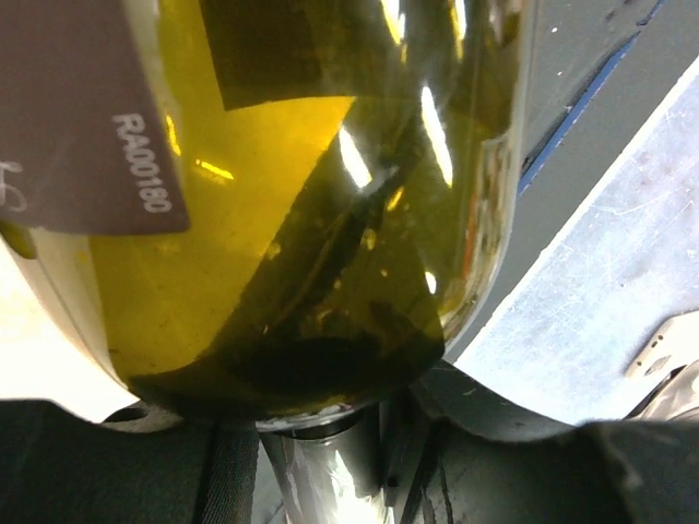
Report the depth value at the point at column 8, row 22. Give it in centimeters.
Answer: Approximately 4.4 centimeters.
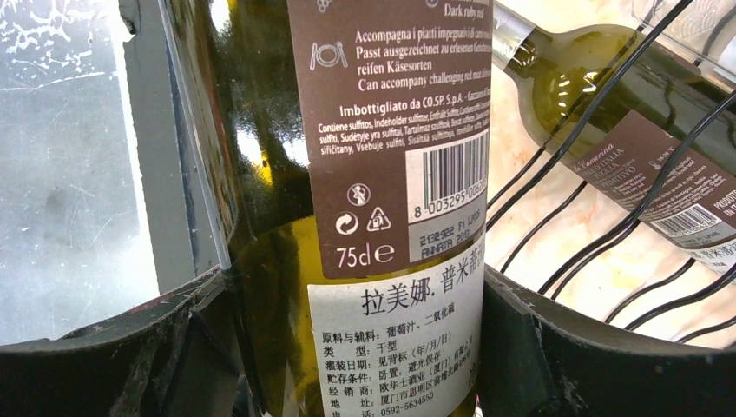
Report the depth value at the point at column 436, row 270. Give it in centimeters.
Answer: Approximately 8.3 centimeters.
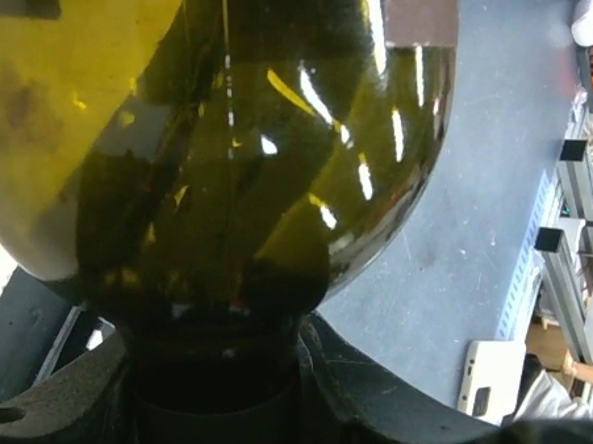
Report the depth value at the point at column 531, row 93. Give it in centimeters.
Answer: Approximately 59.9 centimeters.
